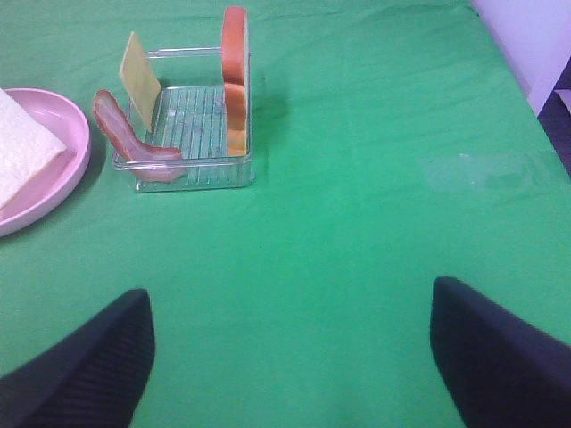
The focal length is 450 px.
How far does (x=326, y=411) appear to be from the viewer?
1.058 feet

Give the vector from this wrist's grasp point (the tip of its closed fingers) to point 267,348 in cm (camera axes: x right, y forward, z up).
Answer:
(-1.5, 23.2, -8.7)

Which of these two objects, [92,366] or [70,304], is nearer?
[92,366]

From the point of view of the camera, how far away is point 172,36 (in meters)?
0.638

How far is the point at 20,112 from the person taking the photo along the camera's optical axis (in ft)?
1.622

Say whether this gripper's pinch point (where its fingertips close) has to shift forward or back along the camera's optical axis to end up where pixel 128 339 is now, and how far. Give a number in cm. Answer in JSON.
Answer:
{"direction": "back", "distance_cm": 1.9}

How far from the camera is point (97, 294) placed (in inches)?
15.20

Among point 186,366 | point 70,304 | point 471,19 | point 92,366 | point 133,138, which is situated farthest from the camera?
point 471,19

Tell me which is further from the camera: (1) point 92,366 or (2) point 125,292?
(2) point 125,292

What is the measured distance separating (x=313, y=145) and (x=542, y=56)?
323 mm

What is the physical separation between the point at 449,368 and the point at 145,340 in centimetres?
7.6

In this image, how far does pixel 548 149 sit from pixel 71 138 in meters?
0.519

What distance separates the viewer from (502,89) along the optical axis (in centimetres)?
55.1

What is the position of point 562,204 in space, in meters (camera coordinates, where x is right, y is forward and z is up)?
(0.267, 0.435, -0.006)

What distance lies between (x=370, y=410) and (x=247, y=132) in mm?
280

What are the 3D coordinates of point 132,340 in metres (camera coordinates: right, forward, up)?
(-0.036, 0.104, -0.033)

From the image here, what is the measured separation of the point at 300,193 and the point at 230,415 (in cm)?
21.4

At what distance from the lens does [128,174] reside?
45.4 cm

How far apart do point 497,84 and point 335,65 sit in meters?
0.201

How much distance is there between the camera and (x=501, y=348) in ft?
0.284

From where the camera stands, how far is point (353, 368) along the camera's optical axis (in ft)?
1.118

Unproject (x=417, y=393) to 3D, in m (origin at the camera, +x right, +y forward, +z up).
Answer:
(0.096, 0.328, -0.143)

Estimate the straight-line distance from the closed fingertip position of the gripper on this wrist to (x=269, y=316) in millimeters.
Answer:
258

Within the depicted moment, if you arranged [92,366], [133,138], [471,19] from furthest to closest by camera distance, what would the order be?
[471,19] > [133,138] > [92,366]

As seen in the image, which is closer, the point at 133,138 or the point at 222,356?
the point at 222,356

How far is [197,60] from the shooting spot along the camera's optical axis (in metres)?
0.602

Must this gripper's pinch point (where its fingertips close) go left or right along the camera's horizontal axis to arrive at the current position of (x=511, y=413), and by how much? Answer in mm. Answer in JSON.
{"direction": "right", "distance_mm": 42}
